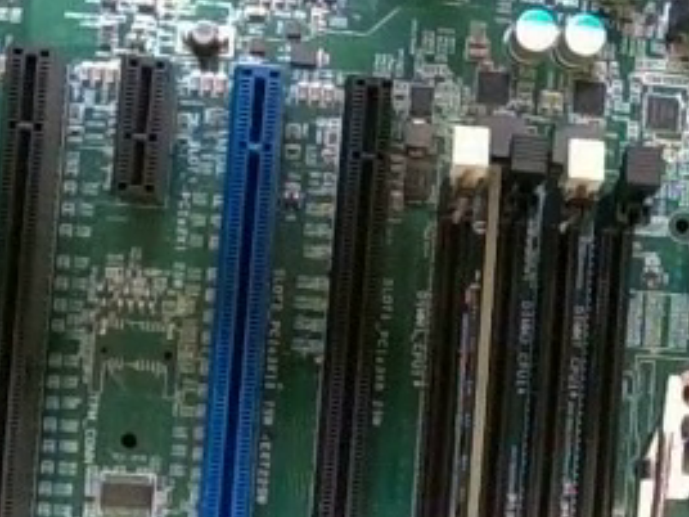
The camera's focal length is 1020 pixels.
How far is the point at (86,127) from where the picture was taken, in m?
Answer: Maybe 0.195 m.
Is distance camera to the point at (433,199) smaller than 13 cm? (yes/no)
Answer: No.
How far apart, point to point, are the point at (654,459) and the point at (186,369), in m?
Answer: About 0.091 m, straight-line.
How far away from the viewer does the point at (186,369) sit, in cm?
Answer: Estimated at 19.1 cm.
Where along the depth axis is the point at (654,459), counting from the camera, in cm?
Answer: The depth is 18.9 cm.
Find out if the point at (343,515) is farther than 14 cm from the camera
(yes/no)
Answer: Yes.
